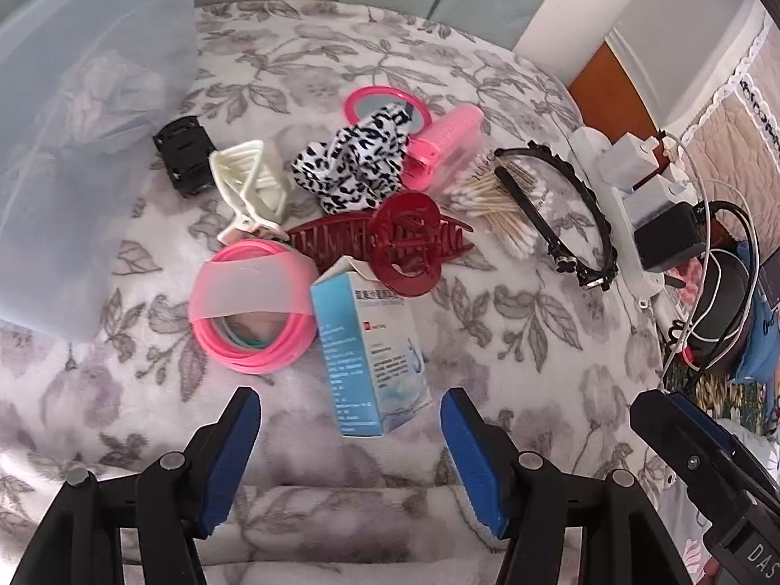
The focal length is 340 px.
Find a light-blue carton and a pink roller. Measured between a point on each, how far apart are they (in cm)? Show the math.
Light-blue carton: at (372, 357), depth ≈ 13.8 cm
Pink roller: at (442, 145), depth ≈ 21.3 cm
Offset in the image plane ≈ 14.3 cm
Depth offset = 21.3 − 13.8 = 7.5 cm
Straight-line distance = √(offset in the image plane² + depth offset²) = √(14.3² + 7.5²) = 16.1 cm
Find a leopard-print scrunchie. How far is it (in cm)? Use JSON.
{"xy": [350, 159], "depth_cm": 17.8}
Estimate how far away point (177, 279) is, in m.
0.181
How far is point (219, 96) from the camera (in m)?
0.232
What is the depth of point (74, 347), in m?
0.158
